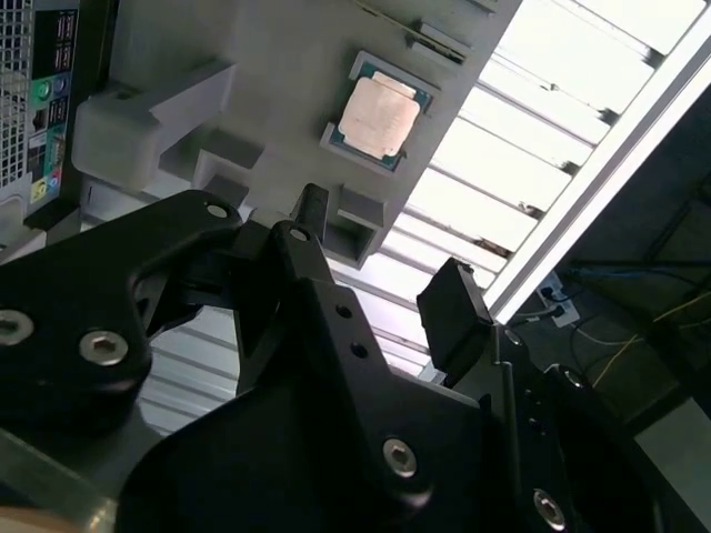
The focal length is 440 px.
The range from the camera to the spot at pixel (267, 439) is 6.5 cm.
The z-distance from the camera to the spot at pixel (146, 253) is 8.2 cm.
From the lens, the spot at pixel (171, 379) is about 44.3 cm away.
